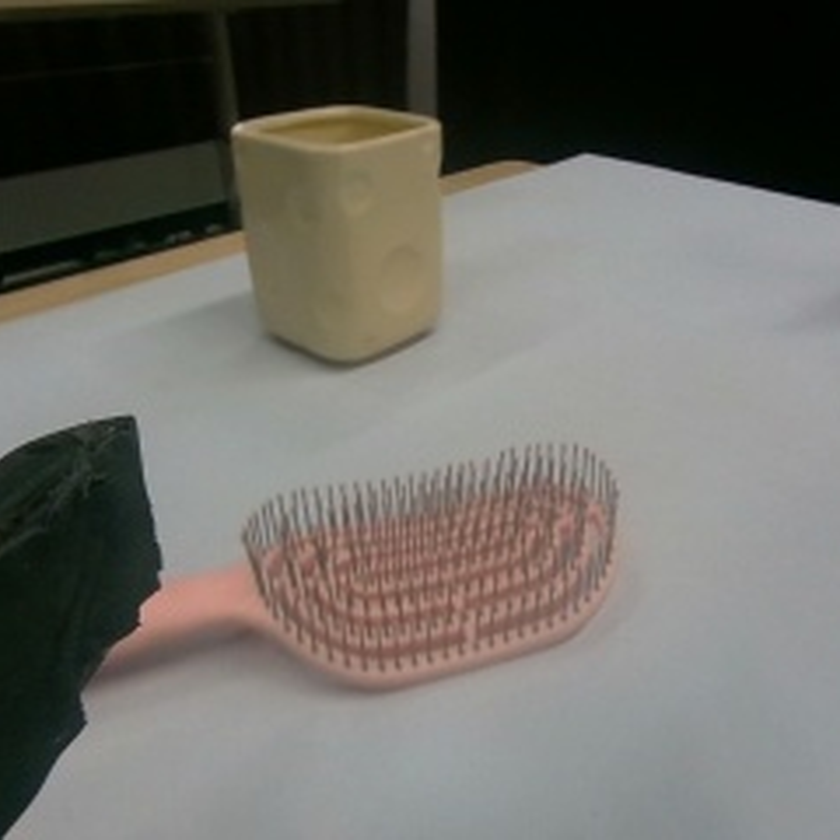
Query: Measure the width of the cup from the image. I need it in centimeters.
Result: 9.7 centimetres
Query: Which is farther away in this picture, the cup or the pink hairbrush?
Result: the cup
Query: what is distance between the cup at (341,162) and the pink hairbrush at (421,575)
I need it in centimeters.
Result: 18.6 centimetres
